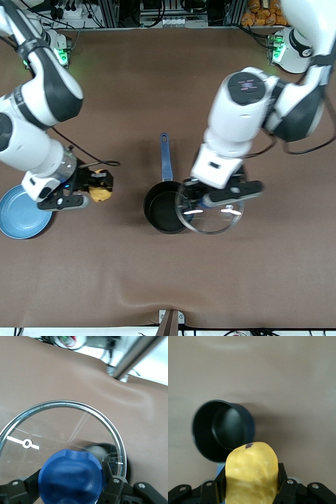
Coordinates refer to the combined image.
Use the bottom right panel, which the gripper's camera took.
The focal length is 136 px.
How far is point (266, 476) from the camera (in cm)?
11.7
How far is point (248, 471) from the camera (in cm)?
11.7
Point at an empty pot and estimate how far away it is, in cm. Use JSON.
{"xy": [220, 430], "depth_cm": 45.2}
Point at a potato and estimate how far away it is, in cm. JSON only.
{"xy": [251, 472], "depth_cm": 11.7}
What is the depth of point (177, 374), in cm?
49.3
